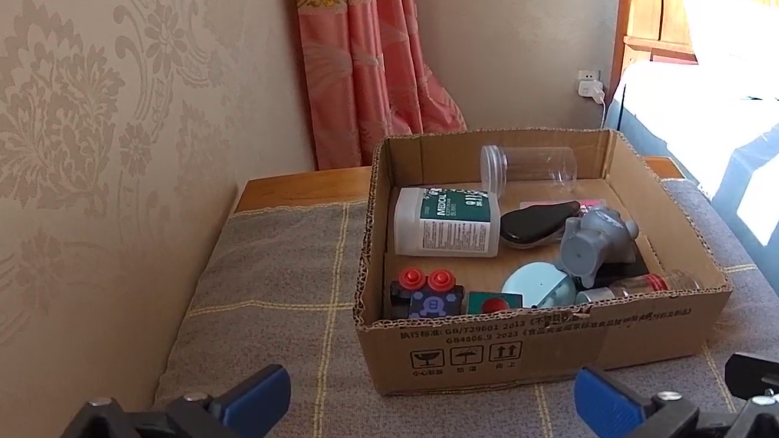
To grasp the white bottle at (436,221), the gripper must open about 8.1 centimeters.
A string stretched from the cardboard box at (544,343) to the toy at (419,296) would measure 9.3 centimeters.
Of the cardboard box at (544,343) and the toy at (419,296), the more remote from the camera is the toy.
